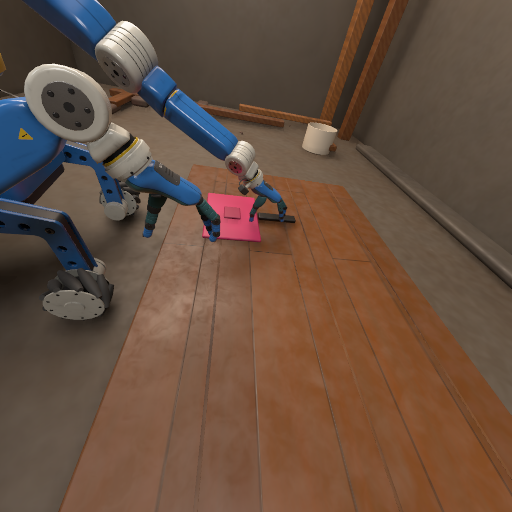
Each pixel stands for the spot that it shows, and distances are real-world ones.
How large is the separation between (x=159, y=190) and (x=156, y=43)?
263.4 centimetres

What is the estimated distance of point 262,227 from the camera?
0.793m

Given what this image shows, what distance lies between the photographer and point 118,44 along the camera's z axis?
44.9 cm

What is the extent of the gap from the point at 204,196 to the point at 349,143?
1.912 meters

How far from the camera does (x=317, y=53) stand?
213.6 cm

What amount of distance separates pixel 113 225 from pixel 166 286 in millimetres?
378

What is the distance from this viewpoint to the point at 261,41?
2058 mm

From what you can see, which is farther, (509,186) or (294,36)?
(294,36)

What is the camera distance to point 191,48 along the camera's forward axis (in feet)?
6.774

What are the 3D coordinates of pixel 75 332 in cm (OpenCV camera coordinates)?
(-39.4, 16.7, 48.2)

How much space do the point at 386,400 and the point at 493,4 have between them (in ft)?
6.791

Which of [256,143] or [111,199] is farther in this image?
[256,143]

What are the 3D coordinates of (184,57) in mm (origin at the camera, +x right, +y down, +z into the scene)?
(-681, -1891, 2105)

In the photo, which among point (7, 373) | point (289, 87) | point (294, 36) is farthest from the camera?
point (289, 87)

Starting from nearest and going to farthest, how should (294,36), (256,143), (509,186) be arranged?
(509,186), (256,143), (294,36)

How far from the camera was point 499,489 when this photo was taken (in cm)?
36.7

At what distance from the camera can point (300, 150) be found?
172.4 cm

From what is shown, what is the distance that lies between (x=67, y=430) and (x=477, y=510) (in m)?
0.667

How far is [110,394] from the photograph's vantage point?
0.370 meters

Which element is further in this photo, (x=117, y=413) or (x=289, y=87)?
(x=289, y=87)

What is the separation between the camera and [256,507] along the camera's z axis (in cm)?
30.6

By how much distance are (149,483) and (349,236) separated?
0.838 meters

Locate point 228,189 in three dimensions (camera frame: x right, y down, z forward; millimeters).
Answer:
(-119, -287, 954)
